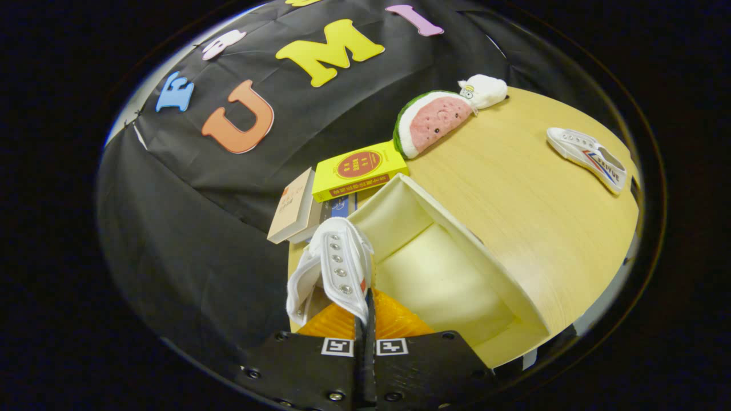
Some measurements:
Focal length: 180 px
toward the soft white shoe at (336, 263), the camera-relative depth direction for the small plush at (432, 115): closer
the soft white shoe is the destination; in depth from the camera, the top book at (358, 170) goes closer
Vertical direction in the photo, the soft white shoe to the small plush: up.
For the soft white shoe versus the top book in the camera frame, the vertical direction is down.
